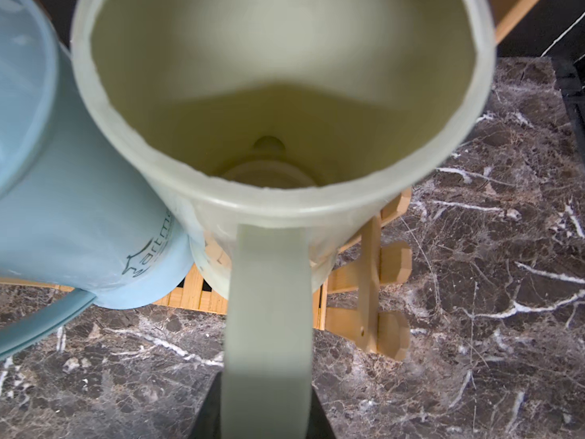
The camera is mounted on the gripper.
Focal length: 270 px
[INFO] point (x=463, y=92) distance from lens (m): 0.066
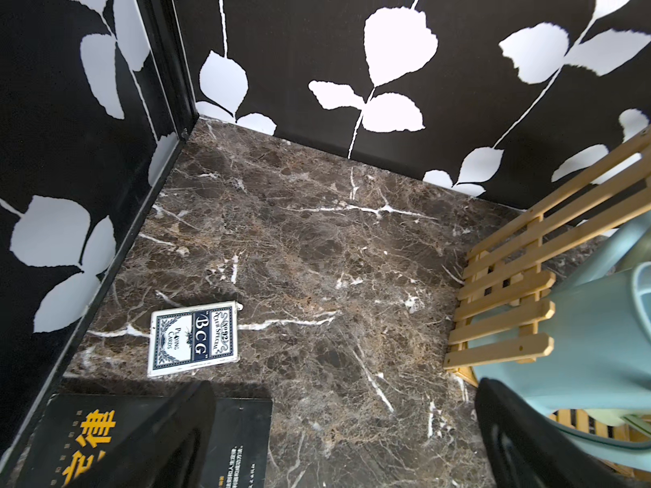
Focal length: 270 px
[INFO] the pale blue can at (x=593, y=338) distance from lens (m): 0.235
